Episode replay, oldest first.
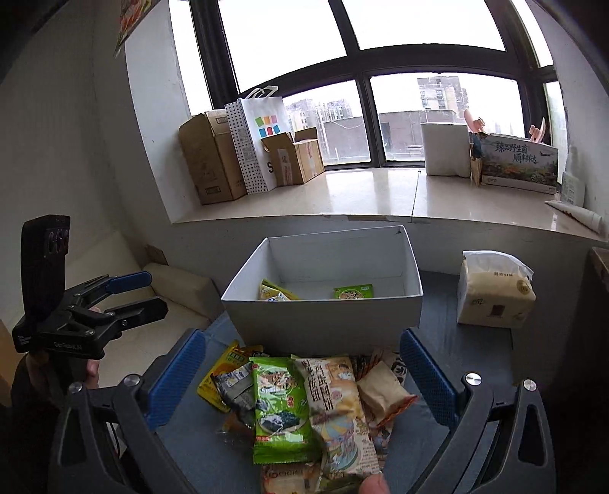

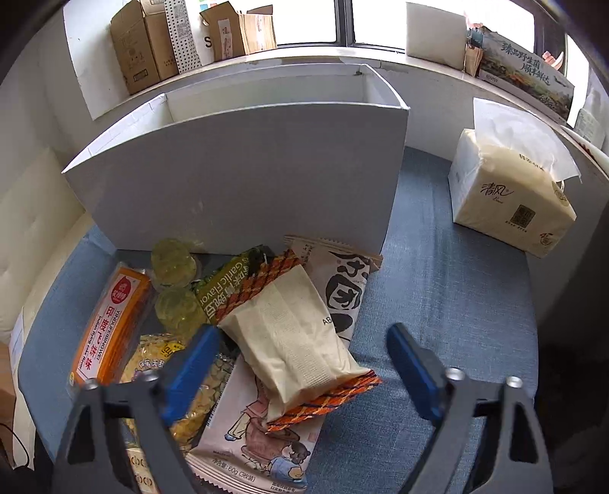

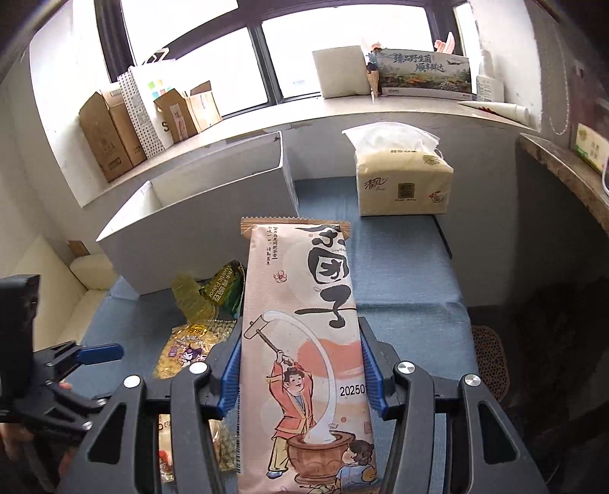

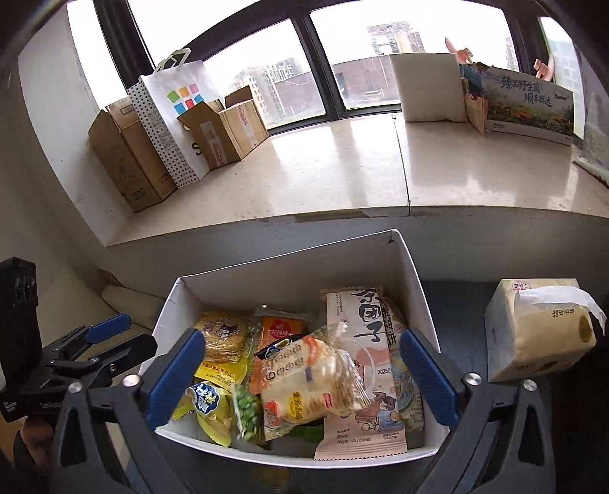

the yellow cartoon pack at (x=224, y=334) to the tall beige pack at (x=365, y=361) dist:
186 millimeters
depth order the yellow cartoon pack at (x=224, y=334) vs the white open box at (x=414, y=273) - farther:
The yellow cartoon pack
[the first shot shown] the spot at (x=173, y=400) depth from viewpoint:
70 millimeters
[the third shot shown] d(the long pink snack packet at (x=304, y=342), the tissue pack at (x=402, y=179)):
262 millimeters
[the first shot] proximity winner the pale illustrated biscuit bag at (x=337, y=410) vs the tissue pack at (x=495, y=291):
The pale illustrated biscuit bag
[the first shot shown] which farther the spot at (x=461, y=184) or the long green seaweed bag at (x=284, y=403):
The spot at (x=461, y=184)
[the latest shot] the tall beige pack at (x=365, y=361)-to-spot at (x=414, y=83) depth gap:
182 millimeters
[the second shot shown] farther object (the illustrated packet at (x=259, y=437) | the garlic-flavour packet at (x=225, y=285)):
The garlic-flavour packet
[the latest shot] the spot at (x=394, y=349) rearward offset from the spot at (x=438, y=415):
135 millimeters
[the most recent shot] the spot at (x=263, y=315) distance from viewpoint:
306 millimeters
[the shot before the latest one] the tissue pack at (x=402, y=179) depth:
273 millimeters
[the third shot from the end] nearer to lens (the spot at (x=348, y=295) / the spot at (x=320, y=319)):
The spot at (x=320, y=319)
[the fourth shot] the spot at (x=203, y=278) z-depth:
293 millimeters
